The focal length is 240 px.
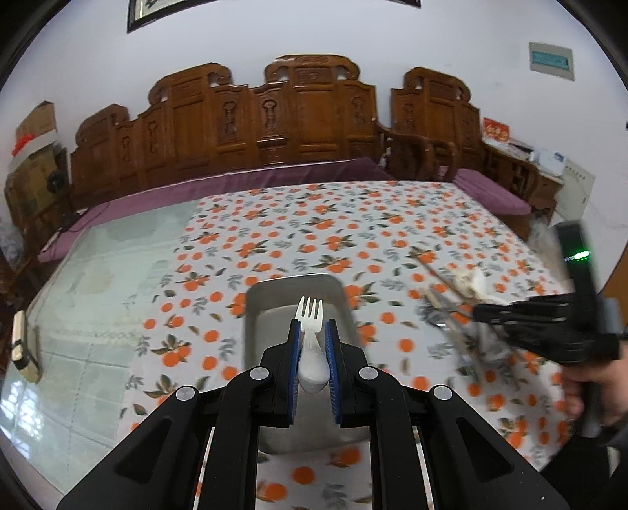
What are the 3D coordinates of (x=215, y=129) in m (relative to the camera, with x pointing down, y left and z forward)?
(-0.752, 0.535, 1.087)

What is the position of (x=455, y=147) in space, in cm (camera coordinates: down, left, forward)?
(-47.0, -55.6, 74.4)

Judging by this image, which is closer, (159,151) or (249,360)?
(249,360)

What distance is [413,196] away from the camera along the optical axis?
0.626 m

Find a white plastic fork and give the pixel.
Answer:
[310,314]

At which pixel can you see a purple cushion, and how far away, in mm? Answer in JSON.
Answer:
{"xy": [235, 176], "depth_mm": 1100}

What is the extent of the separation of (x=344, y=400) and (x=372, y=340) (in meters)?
0.240

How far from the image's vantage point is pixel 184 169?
1.148m

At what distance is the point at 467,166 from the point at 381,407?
1757 millimetres

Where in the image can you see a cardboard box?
(35, 121)

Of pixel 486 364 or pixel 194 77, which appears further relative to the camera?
pixel 194 77

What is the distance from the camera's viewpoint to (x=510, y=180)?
1.026 m

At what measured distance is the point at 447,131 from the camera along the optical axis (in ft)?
3.931

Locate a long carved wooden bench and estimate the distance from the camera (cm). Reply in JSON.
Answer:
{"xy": [274, 117], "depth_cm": 110.7}

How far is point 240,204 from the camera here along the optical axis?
603 millimetres

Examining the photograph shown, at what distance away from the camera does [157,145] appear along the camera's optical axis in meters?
1.058

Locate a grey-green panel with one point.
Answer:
[552, 59]

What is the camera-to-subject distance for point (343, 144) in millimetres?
1203

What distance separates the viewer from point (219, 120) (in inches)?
42.05

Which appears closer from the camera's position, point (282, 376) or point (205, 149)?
point (282, 376)

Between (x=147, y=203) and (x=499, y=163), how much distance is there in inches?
80.42

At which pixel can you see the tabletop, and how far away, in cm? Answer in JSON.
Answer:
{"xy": [117, 314], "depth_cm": 32.5}

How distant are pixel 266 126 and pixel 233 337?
1.187 metres
